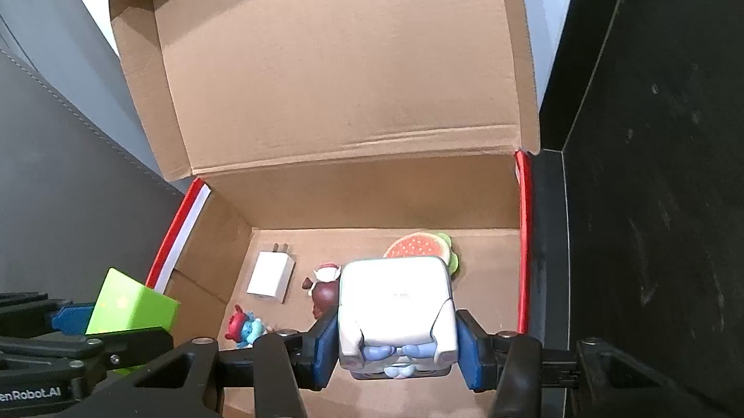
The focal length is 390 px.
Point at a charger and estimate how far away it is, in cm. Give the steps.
Location: (271, 277)
Opposite edges: (264, 298), (278, 250)
Apparent size = sqrt((278 - 264)^2 + (298 - 250)^2) = 50 px
True size: about 5.0 cm
Depth = focal length * true size / apparent size = 390 * 5.0 / 50 = 39.0 cm
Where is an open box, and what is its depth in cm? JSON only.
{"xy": [497, 254], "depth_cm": 33.0}
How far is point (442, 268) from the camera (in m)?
0.138
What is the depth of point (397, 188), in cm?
31.4
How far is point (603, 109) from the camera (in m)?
0.255
